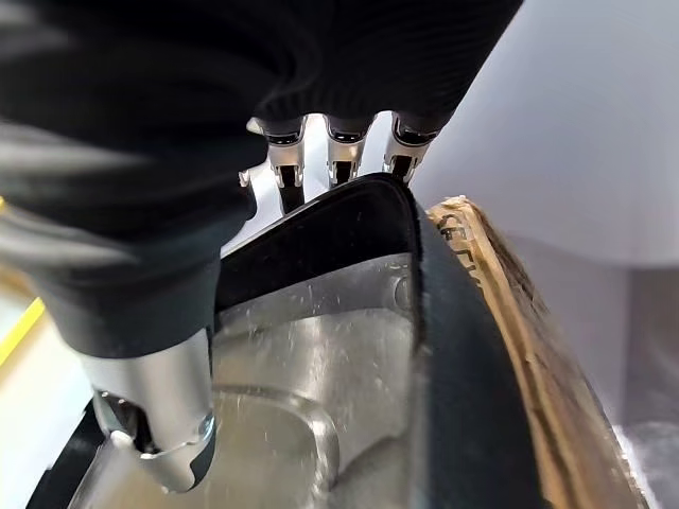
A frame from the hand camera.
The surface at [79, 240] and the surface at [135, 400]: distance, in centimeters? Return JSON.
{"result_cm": 3.9}
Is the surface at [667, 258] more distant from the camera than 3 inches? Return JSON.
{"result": true}
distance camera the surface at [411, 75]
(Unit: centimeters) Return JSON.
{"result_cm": 7.0}
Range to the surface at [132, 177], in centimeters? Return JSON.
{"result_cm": 4.7}
